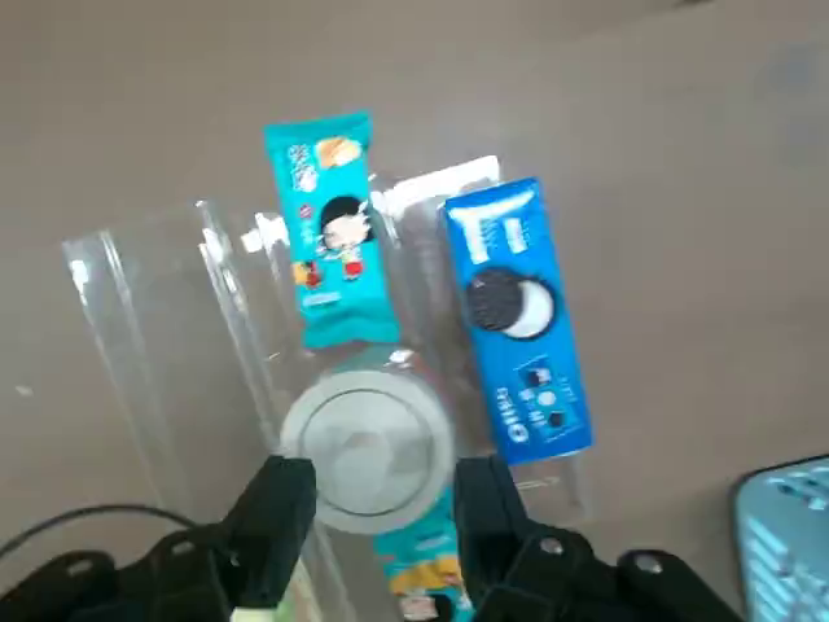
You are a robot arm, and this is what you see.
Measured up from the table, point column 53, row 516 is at 0.0 centimetres.
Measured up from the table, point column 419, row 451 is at 17.2 centimetres.
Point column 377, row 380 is 17.1 centimetres above the table.
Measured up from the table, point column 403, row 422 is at 17.2 centimetres.
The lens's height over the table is 39.0 centimetres.
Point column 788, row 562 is 6.5 centimetres above the table.
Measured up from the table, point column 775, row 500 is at 4.1 centimetres.
